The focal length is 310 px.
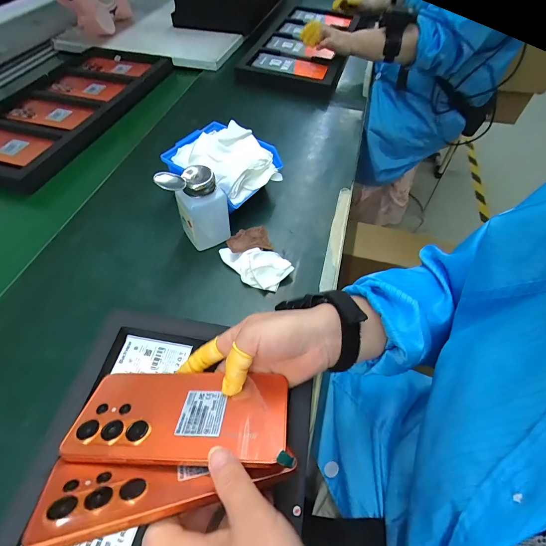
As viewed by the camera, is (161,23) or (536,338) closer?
(536,338)

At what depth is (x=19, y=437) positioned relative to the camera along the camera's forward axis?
0.931ft

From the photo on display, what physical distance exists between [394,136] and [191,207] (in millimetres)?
902

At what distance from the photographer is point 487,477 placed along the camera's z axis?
170 mm

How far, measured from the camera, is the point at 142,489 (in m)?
0.207

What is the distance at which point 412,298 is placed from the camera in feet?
0.933

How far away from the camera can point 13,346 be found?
331 millimetres

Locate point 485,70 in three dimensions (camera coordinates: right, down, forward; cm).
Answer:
(56.4, -53.6, 82.6)

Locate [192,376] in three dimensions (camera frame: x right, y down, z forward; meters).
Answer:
(-0.073, 0.094, 0.282)

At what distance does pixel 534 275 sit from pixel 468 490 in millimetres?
145

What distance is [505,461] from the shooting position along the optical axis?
16.8cm

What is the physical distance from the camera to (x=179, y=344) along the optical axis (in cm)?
33.3

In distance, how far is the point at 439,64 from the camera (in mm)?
663

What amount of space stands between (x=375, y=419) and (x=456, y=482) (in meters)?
0.234

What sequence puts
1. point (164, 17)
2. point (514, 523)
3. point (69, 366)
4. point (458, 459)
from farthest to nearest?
point (164, 17)
point (69, 366)
point (458, 459)
point (514, 523)

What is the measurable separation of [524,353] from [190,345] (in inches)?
11.14

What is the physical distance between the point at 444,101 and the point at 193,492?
1081 mm

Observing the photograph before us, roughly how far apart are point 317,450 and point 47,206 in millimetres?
910

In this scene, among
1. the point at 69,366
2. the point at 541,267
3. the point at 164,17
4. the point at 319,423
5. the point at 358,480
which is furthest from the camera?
the point at 164,17

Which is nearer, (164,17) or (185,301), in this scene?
(185,301)

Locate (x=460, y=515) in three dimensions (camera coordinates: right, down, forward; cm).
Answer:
(10.5, 13.5, 17.4)

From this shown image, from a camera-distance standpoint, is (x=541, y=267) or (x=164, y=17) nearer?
(x=541, y=267)

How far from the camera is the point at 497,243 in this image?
0.229 metres
